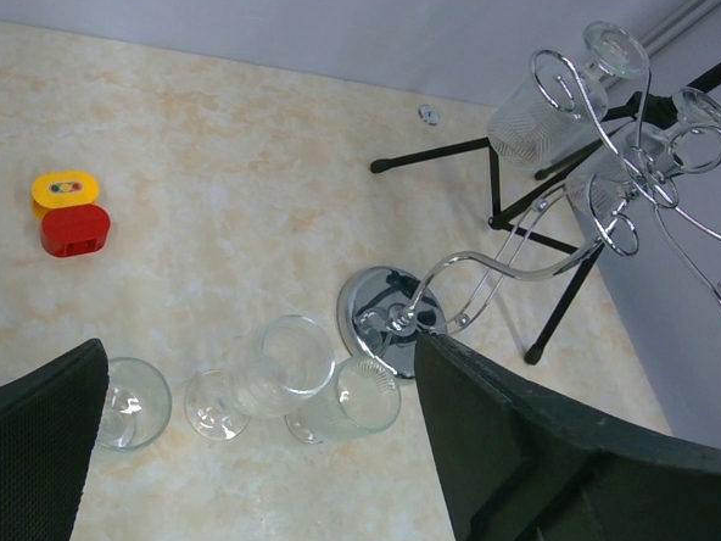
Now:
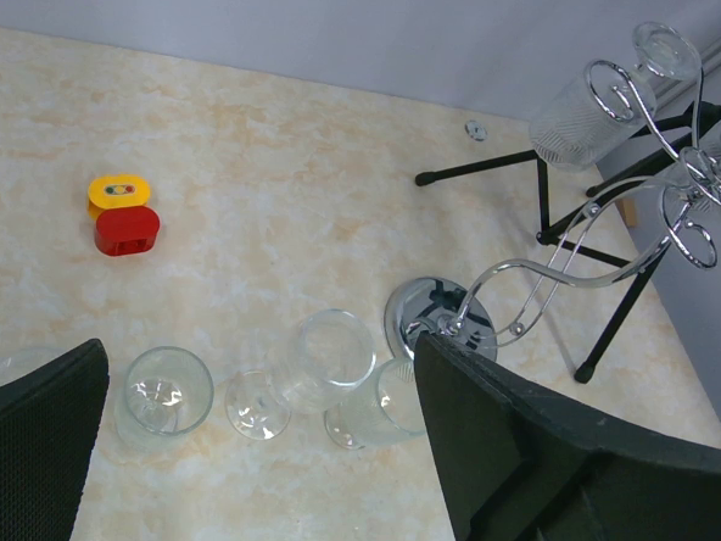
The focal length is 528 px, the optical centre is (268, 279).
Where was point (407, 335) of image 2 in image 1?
[360, 325]
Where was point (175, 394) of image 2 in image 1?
[132, 401]
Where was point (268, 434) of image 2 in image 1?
[229, 434]
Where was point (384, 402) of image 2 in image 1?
[343, 397]
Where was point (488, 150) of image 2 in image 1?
[442, 135]
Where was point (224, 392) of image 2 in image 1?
[183, 394]
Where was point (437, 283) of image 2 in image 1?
[392, 271]
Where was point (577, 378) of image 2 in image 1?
[527, 359]
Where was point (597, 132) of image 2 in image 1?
[546, 126]
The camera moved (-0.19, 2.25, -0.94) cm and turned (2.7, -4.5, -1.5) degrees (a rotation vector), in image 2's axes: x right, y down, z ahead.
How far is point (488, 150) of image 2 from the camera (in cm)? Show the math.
Same point in image 1: (442, 135)
Lens distortion: small
With the camera's turn undone = (442, 135) rotated by (-2.7, 4.5, 1.5) degrees = (490, 163)
Disparity in y = 163 − 150 = 13 px
Pixels from centre = 163 − 279 = -116 px
Depth = (focal length × move down − pixels from centre × move ahead) / disparity = (528 × 2.25 − (-116) × (-0.94)) / 13 = (1188 − 109.04) / 13 = 1078.96 / 13 = 83.0 cm
